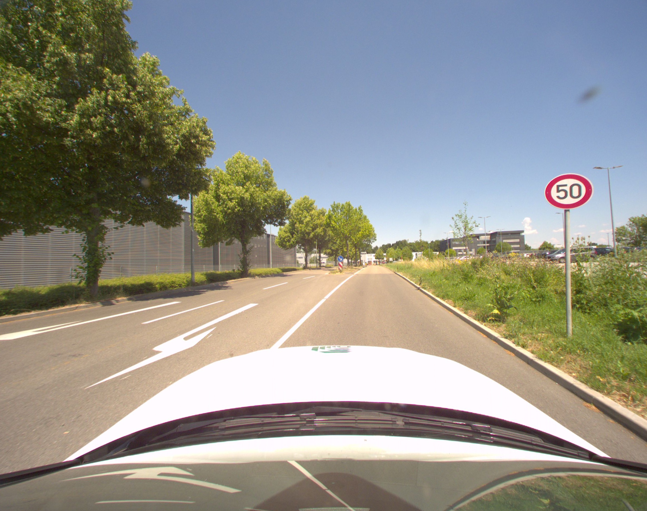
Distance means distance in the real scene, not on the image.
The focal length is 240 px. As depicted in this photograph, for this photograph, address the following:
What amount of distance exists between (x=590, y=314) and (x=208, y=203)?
16.3 m

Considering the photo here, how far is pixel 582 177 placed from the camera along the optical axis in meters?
3.98

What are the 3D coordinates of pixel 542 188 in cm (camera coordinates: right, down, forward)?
(369, -111, 416)

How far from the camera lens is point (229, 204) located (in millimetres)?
14751

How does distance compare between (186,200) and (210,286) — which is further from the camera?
(210,286)

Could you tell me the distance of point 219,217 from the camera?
1496 centimetres

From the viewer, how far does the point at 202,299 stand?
28.1 feet

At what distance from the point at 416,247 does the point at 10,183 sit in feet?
103

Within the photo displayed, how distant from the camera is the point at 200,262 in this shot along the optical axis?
29.9 m

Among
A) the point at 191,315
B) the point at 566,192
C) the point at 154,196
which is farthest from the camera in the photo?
the point at 154,196

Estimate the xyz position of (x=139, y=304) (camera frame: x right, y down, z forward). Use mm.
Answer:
(-6116, 1609, 7836)

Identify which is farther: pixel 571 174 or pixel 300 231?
pixel 300 231

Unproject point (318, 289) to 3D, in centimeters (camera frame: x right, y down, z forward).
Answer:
(-41, 159, 1096)

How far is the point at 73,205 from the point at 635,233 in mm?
92345

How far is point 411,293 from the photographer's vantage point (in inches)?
392

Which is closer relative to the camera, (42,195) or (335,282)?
(42,195)

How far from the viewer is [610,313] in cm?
426

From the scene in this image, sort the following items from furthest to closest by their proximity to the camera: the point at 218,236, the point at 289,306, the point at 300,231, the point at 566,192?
the point at 300,231, the point at 218,236, the point at 289,306, the point at 566,192

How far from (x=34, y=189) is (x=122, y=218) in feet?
11.6

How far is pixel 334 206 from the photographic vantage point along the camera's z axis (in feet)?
99.0

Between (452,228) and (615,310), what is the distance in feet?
43.0

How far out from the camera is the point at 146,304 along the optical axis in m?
7.83

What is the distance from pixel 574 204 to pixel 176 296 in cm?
1140
